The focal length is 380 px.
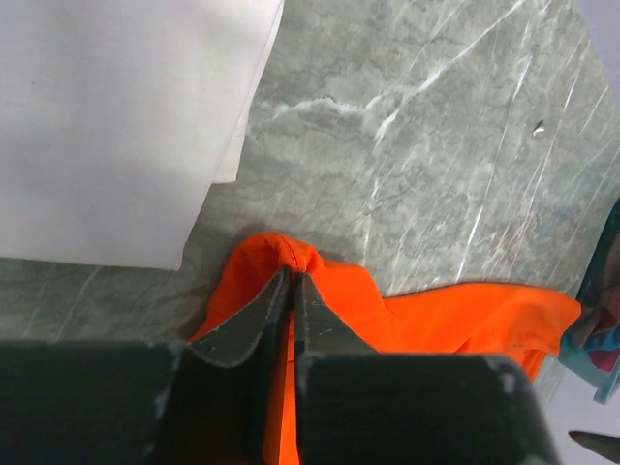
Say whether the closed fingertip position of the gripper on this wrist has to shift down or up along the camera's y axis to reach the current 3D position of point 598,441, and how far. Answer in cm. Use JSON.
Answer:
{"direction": "down", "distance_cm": 15.6}

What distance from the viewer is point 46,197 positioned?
9.8cm

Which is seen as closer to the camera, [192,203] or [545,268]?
[192,203]

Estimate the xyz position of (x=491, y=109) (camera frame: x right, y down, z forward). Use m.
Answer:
(0.124, -0.085, 0.256)

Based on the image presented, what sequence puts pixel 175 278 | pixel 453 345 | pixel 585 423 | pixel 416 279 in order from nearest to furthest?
pixel 175 278 → pixel 416 279 → pixel 453 345 → pixel 585 423

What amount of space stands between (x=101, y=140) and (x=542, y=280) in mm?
494

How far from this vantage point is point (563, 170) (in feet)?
1.247

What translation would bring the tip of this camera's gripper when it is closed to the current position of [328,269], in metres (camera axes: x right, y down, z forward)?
(0.015, -0.001, 0.030)

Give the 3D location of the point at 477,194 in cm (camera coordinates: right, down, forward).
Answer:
(12.5, -3.0, 28.0)

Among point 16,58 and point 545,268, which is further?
point 545,268

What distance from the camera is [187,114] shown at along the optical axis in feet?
0.367

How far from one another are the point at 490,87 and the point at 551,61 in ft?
0.286

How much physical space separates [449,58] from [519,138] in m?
0.124

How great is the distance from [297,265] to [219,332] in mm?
72

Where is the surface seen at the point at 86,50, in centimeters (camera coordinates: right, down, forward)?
(-5.4, -4.4, 9.0)

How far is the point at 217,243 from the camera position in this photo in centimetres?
15.5

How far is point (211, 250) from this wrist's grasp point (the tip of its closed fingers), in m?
0.036

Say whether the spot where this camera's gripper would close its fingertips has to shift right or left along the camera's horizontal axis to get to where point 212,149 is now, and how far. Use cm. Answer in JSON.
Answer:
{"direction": "left", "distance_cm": 2.5}

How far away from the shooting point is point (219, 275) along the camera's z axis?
16.0 centimetres

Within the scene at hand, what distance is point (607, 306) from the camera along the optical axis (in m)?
0.571

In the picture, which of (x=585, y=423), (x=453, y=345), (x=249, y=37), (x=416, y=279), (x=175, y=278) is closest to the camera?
(x=249, y=37)

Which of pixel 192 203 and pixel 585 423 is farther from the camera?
pixel 585 423

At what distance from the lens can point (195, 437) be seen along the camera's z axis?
39 mm

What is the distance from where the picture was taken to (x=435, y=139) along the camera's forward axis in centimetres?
22.6

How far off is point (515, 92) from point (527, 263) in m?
0.205

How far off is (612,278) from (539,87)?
0.433m

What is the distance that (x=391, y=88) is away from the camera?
189 millimetres
